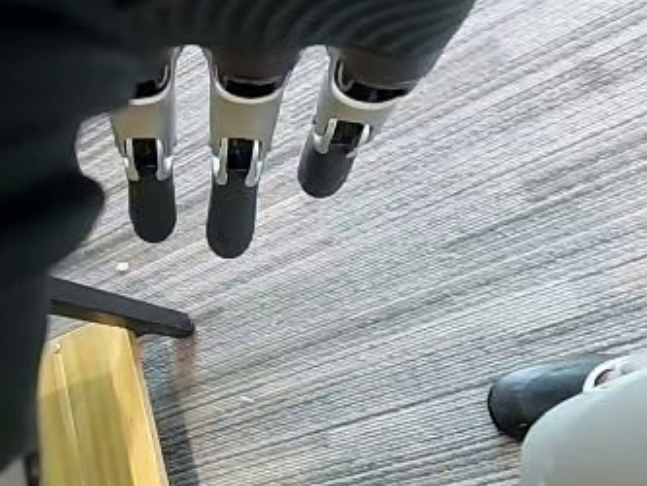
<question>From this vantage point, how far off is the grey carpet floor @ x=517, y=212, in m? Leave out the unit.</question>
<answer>0.571</answer>
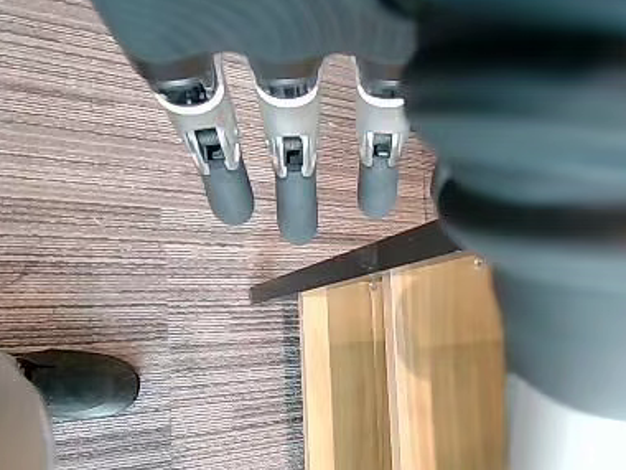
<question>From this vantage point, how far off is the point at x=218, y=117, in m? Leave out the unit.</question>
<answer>0.142</answer>
